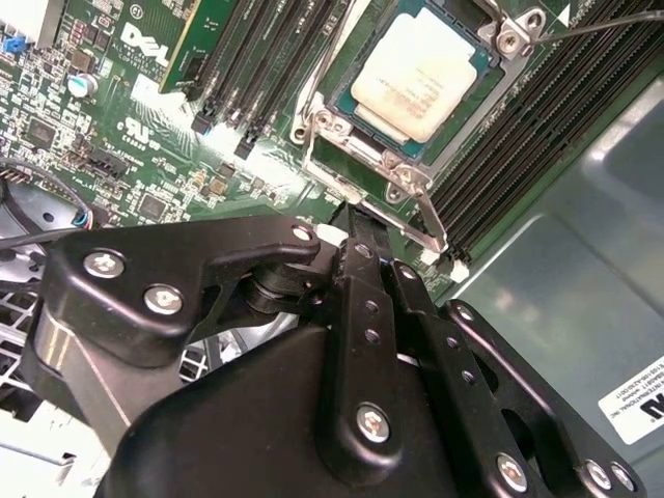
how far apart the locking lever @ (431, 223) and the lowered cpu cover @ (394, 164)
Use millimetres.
35 millimetres
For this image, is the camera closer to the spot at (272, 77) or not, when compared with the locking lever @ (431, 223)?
yes
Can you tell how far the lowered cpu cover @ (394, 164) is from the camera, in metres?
0.195 metres
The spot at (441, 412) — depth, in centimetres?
7.8 centimetres
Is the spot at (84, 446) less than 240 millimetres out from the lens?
yes
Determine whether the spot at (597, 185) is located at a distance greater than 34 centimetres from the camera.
no
